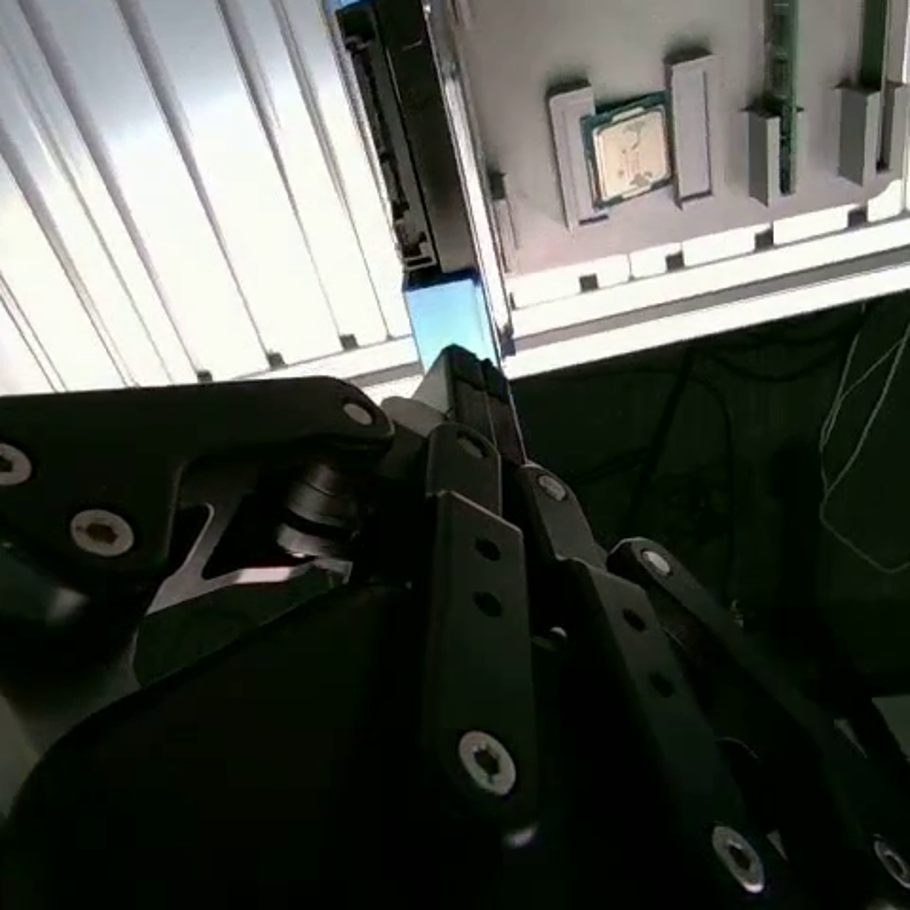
Compared to 2 centimetres, is the square processor chip wider?
1: No
2: Yes
=> 2
Pick the nearer of the grey tray and the disk.
1: the disk
2: the grey tray
=> 1
How far off is the square processor chip near (628, 150) from the grey tray near (562, 46)?
1: 4.9 centimetres
2: 8.7 centimetres
=> 1
